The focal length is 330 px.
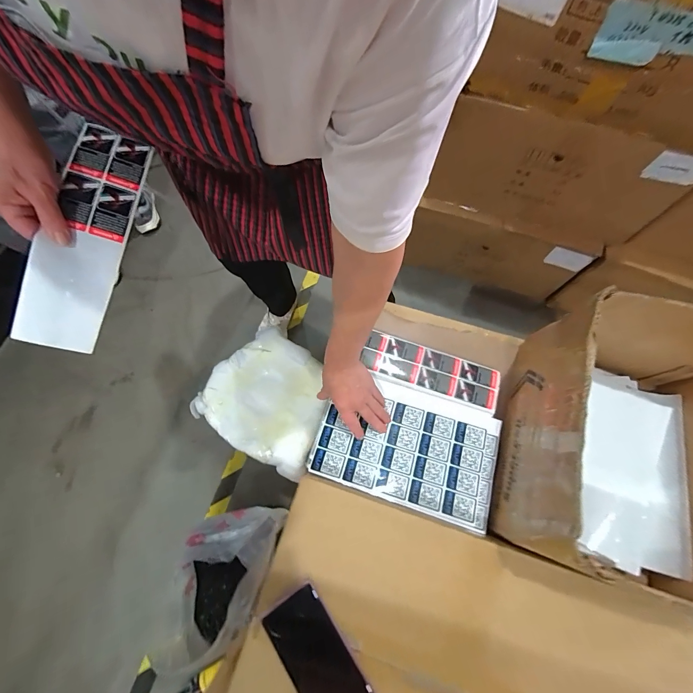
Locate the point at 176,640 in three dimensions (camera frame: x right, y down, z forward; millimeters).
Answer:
(-292, 506, 574)

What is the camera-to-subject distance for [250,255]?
70.4 cm

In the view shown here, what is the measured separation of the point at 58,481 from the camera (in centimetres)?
101.3

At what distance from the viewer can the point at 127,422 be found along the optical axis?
1.043 meters

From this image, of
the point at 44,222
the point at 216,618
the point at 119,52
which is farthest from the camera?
the point at 216,618

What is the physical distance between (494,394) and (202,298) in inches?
37.75

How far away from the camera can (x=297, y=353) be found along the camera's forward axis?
0.783m

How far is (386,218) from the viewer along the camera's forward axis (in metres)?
0.271

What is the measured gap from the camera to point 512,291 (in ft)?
3.677

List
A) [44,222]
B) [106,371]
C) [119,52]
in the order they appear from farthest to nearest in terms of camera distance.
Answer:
[106,371] → [44,222] → [119,52]

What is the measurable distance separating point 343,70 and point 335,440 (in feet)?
1.564

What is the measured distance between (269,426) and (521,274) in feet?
2.862

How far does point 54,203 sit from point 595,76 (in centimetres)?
79.9

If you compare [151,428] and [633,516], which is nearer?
[633,516]

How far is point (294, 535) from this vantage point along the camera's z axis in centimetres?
45.2

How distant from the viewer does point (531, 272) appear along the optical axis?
1.023 metres

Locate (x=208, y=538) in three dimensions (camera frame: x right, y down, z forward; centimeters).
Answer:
(-27.8, 38.8, 67.6)

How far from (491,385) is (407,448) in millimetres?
187

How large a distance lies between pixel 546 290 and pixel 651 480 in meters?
0.684

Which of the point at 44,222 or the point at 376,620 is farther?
the point at 376,620

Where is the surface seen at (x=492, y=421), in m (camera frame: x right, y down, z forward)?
(0.247, 0.128, 0.568)

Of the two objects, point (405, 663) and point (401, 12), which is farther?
point (405, 663)

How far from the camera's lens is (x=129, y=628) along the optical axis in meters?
0.871
